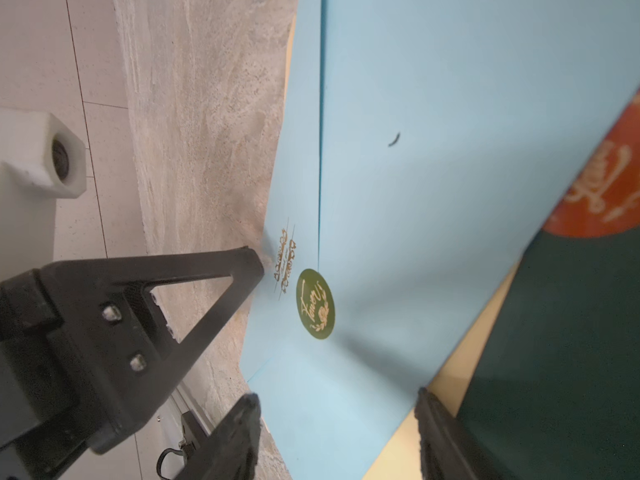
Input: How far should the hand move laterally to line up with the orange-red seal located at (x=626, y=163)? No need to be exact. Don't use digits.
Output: Six centimetres right
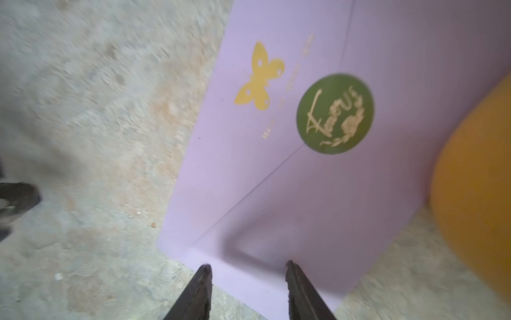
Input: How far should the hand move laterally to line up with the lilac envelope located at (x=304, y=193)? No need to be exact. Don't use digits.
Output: Three centimetres right
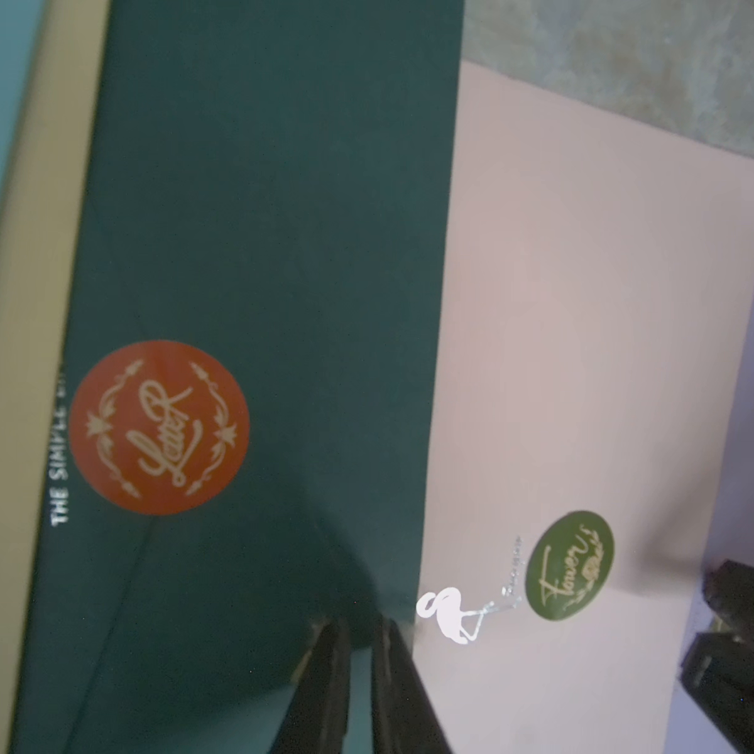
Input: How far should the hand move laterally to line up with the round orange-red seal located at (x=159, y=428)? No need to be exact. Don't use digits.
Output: Four centimetres left
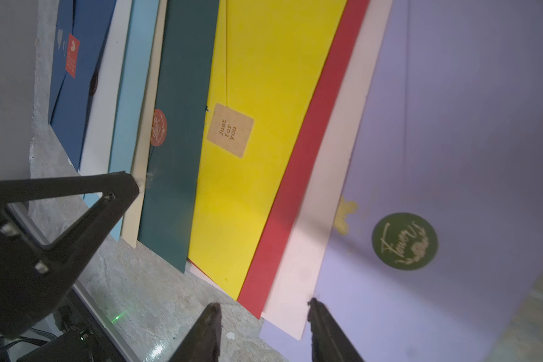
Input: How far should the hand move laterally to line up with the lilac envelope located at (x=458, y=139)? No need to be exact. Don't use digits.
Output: Nine centimetres right
